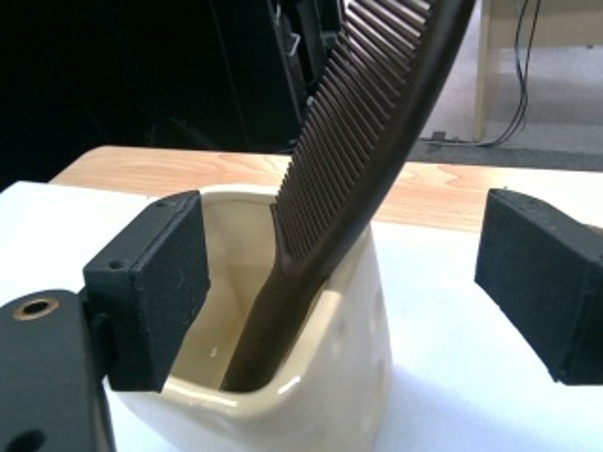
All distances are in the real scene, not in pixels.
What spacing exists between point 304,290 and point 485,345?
0.453ft

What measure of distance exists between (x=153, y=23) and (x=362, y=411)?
1.305 m

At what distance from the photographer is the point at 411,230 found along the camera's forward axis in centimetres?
28.2

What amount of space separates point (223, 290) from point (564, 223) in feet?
0.478

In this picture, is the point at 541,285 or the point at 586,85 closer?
the point at 541,285

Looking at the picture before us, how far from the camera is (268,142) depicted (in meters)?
1.491

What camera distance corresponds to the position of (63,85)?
3.835 ft

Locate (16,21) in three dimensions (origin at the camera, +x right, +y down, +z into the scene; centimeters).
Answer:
(-71.6, -51.4, 104.4)

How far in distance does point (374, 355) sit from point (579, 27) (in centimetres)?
131.4

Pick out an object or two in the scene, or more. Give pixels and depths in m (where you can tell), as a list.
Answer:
- comb (358,142)
- cup (330,387): 0.116 m

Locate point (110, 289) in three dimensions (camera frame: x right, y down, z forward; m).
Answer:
(-0.033, 0.011, 0.071)

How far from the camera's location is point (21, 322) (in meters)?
0.065

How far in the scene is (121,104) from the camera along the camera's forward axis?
1288 mm

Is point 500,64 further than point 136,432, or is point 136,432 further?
point 500,64

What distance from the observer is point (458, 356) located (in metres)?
0.210

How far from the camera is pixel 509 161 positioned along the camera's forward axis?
4.411 feet

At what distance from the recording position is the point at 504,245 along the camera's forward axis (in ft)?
0.305

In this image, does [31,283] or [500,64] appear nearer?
[31,283]
